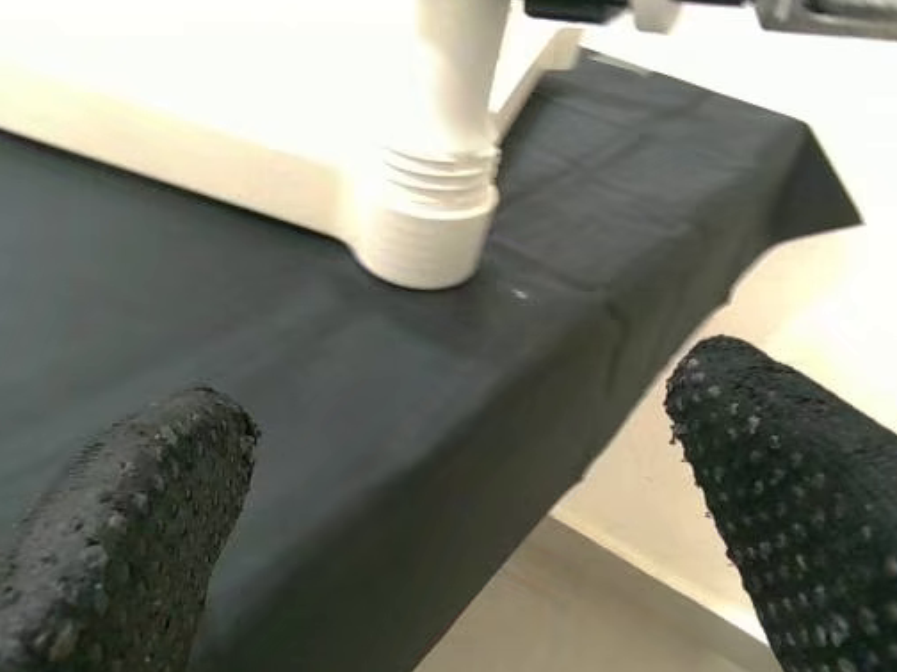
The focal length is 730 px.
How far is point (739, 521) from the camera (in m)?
0.085
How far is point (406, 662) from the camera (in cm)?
29.4
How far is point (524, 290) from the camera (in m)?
0.357
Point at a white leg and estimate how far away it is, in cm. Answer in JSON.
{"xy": [429, 205], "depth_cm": 30.2}
